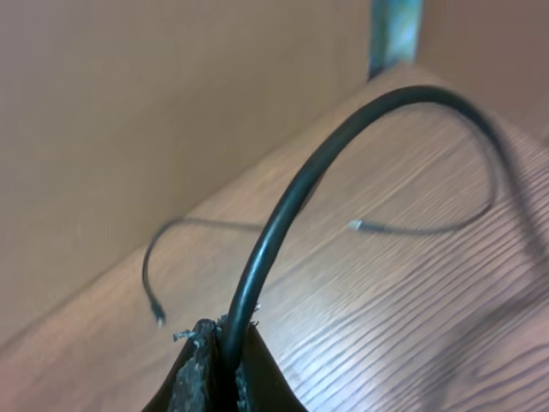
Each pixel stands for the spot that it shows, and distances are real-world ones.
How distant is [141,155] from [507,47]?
45.8 centimetres

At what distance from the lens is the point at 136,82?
376 mm

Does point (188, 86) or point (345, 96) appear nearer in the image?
point (188, 86)

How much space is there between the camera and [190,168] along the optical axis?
51.2 cm

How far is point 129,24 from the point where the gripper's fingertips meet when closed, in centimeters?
33.6

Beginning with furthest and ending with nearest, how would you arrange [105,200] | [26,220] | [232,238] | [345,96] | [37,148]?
[345,96] > [232,238] > [105,200] > [26,220] > [37,148]

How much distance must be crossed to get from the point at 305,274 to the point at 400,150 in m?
0.22

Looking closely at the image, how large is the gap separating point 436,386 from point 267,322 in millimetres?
195

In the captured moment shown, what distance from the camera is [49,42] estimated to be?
0.30 metres

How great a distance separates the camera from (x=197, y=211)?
1.865ft

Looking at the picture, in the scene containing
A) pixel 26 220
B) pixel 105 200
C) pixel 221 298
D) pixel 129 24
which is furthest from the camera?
pixel 221 298

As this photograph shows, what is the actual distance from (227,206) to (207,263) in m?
0.09

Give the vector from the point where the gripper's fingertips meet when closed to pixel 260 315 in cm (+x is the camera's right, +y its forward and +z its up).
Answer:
(-0.9, 38.4, -10.6)

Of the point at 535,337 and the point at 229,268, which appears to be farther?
the point at 229,268

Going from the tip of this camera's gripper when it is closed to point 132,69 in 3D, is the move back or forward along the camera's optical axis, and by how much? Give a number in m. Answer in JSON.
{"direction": "forward", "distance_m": 0.267}

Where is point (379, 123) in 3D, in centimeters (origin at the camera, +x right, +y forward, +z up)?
(15.3, 56.6, 12.3)

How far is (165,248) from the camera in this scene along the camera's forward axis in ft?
1.81

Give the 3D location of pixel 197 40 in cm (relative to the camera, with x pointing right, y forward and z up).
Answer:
(-8.2, 38.6, 17.6)

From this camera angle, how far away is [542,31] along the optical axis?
1.394ft

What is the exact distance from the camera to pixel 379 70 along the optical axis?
609 millimetres

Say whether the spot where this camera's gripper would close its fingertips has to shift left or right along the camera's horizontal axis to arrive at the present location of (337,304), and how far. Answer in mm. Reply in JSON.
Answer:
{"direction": "right", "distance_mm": 87}

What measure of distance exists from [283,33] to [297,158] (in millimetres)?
184

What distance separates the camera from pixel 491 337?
16.49 inches

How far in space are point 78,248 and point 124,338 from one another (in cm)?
14.1

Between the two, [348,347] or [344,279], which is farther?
[344,279]

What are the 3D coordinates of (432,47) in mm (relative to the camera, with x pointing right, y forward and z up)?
(228, 563, 231)

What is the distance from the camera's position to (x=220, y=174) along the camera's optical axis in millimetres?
558
